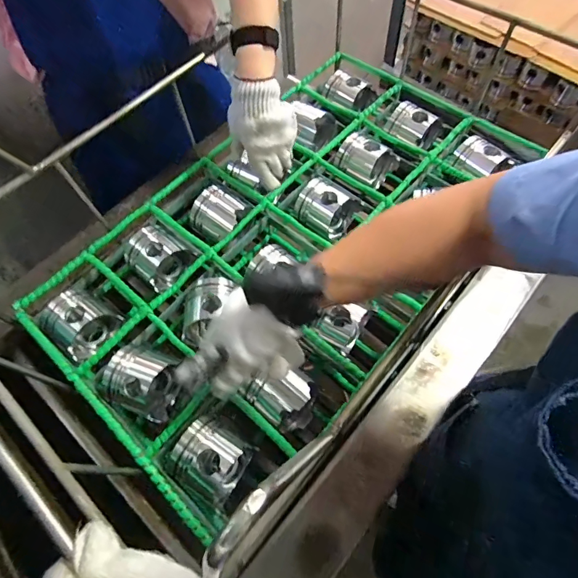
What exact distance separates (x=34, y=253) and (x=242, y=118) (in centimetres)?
94.2

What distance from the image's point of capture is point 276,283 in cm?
33.4

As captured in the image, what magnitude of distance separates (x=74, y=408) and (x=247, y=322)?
0.431m

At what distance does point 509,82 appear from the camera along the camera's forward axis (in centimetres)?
131.3

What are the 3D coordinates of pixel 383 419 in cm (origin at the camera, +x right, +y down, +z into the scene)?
(13.3, 18.4, 55.1)

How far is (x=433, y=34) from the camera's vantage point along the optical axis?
1.457 meters

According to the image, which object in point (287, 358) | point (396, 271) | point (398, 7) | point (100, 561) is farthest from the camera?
point (398, 7)

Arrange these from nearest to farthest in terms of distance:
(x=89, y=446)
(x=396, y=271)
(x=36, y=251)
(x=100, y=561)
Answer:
(x=100, y=561) < (x=396, y=271) < (x=89, y=446) < (x=36, y=251)

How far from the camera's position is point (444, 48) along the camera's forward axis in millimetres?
1443

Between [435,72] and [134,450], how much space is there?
166.0cm

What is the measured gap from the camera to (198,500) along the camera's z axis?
1.679 feet

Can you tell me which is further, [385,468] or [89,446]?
[89,446]

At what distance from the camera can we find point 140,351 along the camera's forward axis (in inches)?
23.04

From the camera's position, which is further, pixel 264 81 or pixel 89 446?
pixel 89 446

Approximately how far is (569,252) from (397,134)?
23.36 inches

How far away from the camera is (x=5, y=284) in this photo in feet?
3.758

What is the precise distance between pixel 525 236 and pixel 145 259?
557 millimetres

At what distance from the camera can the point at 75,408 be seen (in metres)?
0.635

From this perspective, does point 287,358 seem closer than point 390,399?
Yes

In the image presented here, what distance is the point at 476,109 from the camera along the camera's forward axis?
150.8 centimetres

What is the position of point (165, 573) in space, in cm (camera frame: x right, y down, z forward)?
(-7.6, 17.5, 24.2)

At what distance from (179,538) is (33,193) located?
1037mm

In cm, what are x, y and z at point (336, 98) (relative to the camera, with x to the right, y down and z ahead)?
(10.2, -40.6, 83.4)
